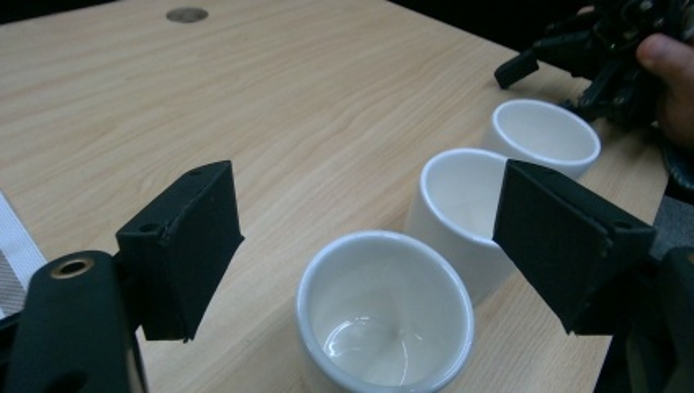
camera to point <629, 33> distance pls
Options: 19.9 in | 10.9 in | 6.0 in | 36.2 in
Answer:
10.9 in
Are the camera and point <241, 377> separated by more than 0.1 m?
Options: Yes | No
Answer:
Yes
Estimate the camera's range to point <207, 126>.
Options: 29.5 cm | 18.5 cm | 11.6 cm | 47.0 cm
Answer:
29.5 cm
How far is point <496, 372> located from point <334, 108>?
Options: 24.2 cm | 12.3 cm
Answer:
24.2 cm
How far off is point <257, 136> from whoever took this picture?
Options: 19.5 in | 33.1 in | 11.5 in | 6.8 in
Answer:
11.5 in
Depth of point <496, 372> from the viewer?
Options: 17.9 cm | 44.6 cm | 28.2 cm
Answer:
17.9 cm
